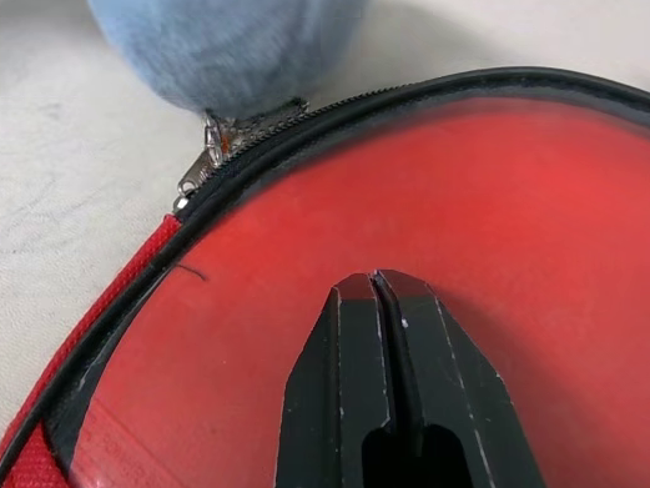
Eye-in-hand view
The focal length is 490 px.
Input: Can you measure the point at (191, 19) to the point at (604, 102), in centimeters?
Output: roughly 10.5 cm
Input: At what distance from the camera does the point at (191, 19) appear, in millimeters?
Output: The camera is 109 mm from the point at (191, 19).
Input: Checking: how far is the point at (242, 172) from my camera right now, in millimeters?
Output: I'd say 117 mm.
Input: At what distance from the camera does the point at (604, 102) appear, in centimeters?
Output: 12.8 cm or so.
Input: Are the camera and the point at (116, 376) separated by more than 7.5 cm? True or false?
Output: true
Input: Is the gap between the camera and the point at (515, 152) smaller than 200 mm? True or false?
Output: true
